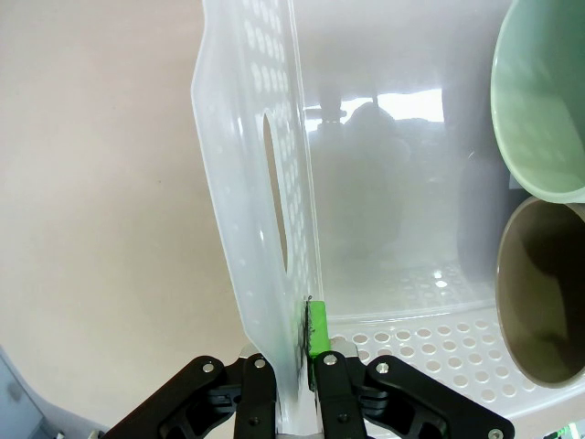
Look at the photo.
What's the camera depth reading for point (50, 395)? Depth: 33.9cm.
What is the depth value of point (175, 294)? It's 20.9cm away.
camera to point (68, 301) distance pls Roughly 23.7cm from the viewpoint.
